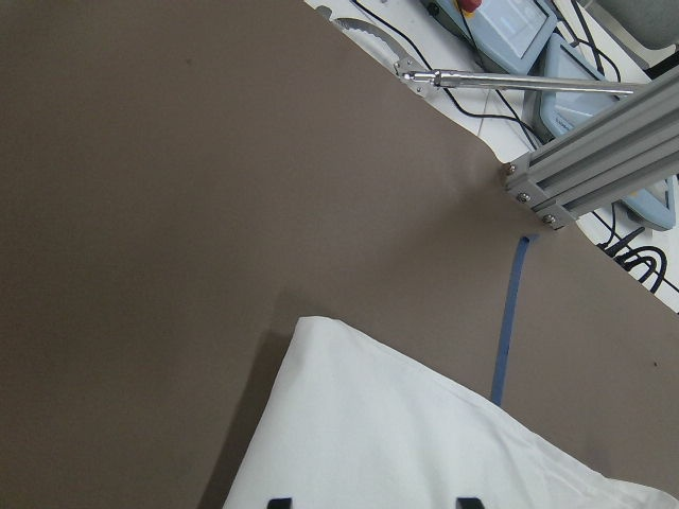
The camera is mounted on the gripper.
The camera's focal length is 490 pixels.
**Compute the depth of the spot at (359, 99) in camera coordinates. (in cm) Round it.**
36 centimetres

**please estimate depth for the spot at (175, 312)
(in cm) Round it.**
24 centimetres

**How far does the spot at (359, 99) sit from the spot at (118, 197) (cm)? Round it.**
19 centimetres

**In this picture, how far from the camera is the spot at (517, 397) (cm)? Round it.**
34 centimetres

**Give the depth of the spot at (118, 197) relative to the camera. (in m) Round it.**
0.24 metres

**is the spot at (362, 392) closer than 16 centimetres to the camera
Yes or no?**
No

